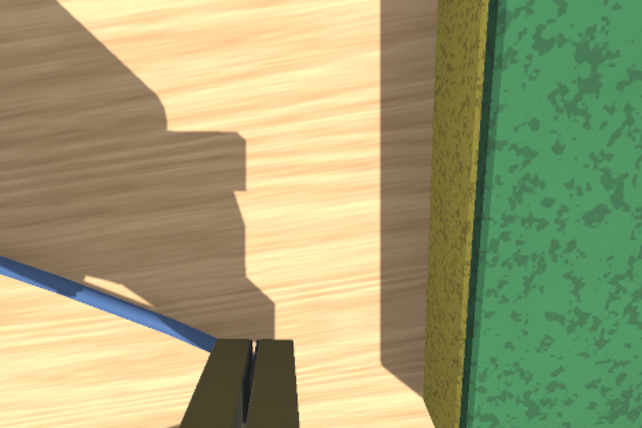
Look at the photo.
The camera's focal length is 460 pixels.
### Compute the lateral displacement of the sponge at pixel x=543, y=240 from the center of the fingertips. Answer in cm. Roughly is fine. Reply in plain English.
6 cm to the right, approximately.

### To center the gripper on the spot at x=95, y=106, go left or right? Reply in plain English.
Easy: left.

### Side offset from my fingertips to the spot at x=129, y=399, in cm? Roughly is fine. Reply in plain English.
4 cm to the left, approximately.

### How distant is the spot at x=409, y=254 from the gripper fingertips, in cm? Roughly is fine. Reply in plain English.
Distance is 5 cm.

### For the gripper to line up with the sponge at pixel x=543, y=240, what vertical move in the gripper frame is needed, in cm? Roughly is fine. Reply in plain English.
Go 4 cm up.

### wrist camera vertical offset from the tool axis to the spot at x=95, y=106
Answer in cm. Roughly is fine. Reply in plain English.
You need 6 cm up.

